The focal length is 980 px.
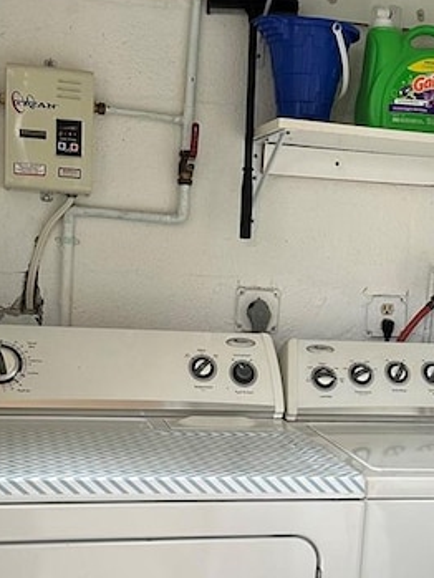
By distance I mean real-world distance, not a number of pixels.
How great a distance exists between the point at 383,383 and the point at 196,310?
19.1 inches

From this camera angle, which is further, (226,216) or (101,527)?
(226,216)

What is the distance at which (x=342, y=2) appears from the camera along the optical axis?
2420mm

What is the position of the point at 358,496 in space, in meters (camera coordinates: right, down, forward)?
(0.25, 0.37, 1.72)

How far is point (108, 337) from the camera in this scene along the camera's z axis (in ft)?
7.10

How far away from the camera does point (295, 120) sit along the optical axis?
6.98ft

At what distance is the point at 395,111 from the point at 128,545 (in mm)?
1160

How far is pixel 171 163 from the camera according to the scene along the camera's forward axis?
7.77ft

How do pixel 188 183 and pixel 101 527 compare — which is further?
pixel 188 183

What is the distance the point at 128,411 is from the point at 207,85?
81cm

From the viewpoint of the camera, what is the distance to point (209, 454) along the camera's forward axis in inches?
71.5

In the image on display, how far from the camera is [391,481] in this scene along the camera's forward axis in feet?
5.67

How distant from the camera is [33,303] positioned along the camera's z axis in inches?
89.3

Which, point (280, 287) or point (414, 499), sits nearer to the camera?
point (414, 499)

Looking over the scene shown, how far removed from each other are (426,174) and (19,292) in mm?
1034

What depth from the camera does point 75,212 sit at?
231 cm

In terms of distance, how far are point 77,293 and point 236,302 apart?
1.27 feet

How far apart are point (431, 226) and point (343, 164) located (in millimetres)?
290

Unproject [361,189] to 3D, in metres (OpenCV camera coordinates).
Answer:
(0.36, -0.24, 2.46)

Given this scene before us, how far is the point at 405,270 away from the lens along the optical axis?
98.2 inches

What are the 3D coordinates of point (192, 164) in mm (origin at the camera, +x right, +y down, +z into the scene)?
(-55, -289, 2344)
